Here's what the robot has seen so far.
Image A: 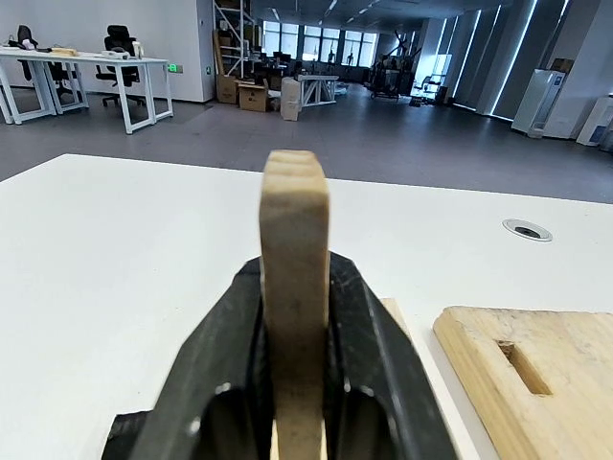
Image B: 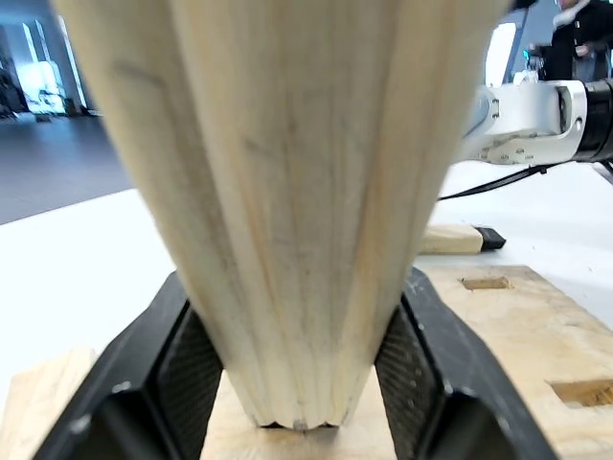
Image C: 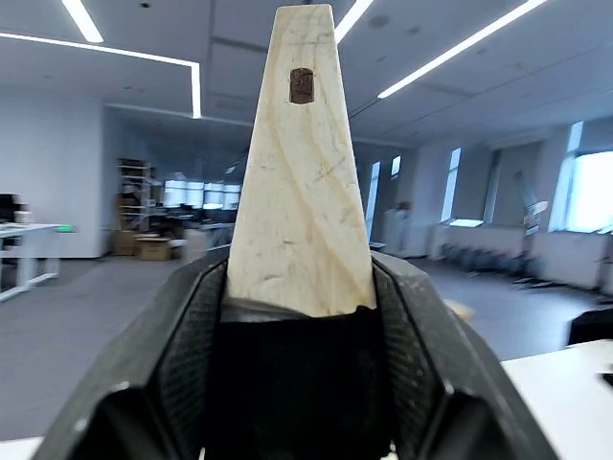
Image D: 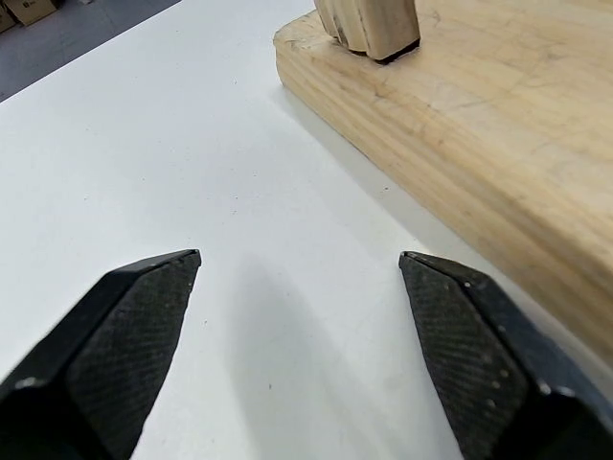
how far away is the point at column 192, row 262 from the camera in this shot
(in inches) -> 3.8 inches
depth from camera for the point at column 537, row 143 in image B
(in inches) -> 10.2 inches
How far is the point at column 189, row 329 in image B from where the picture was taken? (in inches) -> 2.7 inches
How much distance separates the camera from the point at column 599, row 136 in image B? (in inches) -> 10.2 inches
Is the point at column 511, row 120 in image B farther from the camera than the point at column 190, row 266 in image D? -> yes
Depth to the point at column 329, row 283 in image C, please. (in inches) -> 3.0 inches
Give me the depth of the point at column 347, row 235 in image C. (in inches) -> 3.2 inches
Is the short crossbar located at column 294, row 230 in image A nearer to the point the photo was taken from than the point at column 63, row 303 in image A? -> yes
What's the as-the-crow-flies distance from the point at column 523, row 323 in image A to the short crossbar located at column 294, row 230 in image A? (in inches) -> 8.9 inches
